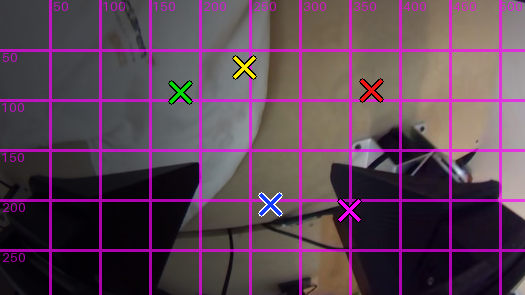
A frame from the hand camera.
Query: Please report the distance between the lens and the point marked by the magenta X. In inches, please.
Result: 3.7 in
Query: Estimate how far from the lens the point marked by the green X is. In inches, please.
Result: 7.5 in
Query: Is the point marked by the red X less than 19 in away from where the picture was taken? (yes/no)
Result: Yes
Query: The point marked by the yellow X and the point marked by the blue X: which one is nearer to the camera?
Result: The point marked by the yellow X
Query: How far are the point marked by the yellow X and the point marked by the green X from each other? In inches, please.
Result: 2.5 in
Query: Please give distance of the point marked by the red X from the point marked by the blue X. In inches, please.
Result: 7.2 in
